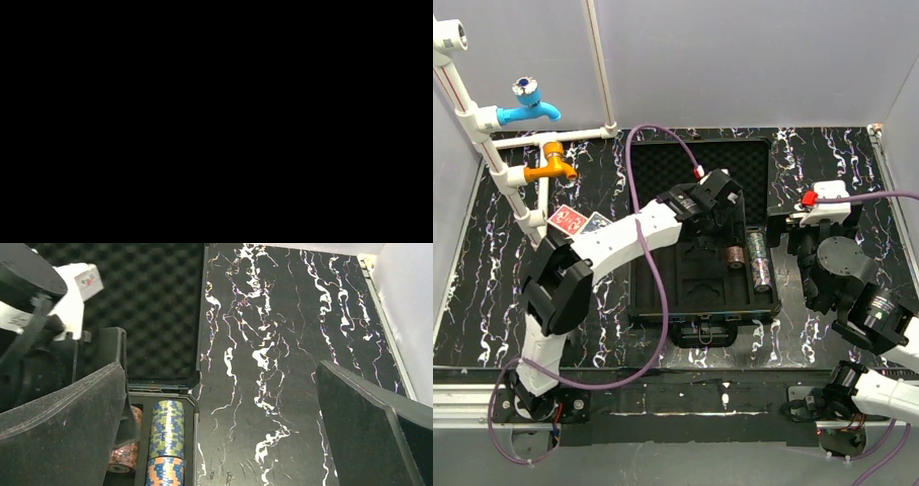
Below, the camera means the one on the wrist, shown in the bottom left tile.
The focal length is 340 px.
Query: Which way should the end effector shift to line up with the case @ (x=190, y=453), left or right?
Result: Left for the case @ (x=190, y=453).
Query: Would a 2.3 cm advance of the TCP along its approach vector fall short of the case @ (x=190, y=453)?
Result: yes
